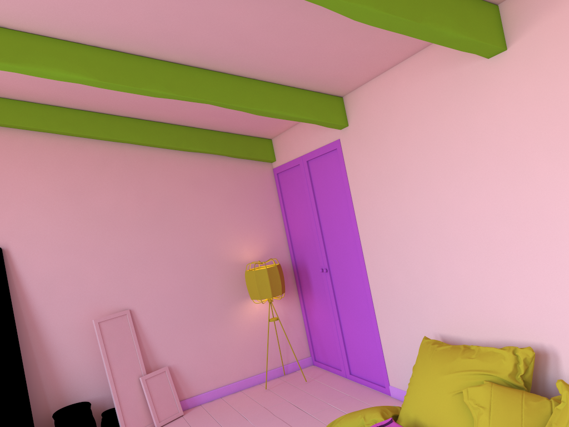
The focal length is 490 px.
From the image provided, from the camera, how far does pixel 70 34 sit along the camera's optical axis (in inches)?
141

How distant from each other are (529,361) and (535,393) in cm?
38

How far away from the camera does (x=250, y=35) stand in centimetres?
351

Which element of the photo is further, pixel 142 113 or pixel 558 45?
pixel 142 113

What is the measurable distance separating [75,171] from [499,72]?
4.31m

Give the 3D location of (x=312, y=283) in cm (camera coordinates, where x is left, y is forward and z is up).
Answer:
(-34, 597, -78)

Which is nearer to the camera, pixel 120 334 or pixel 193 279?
pixel 120 334

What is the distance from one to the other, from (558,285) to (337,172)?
247cm

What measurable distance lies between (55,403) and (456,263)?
4236 mm

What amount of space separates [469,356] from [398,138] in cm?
178

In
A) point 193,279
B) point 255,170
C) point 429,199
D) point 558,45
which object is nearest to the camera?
point 558,45

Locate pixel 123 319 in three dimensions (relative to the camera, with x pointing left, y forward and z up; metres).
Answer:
(1.76, 5.39, -1.10)

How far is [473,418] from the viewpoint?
306cm

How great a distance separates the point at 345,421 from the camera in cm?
389

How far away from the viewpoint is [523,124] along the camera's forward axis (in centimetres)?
299

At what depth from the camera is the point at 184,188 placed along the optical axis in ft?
19.2

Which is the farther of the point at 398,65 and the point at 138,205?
the point at 138,205

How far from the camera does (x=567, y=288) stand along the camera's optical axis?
2.93 metres

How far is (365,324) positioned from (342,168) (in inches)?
63.4

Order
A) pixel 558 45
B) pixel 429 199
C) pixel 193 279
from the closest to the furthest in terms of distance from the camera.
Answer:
pixel 558 45 < pixel 429 199 < pixel 193 279

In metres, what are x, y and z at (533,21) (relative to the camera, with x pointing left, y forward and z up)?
(-1.42, 2.81, 1.12)

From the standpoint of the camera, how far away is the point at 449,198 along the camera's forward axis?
365 cm

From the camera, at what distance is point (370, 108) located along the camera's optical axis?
4.30 metres
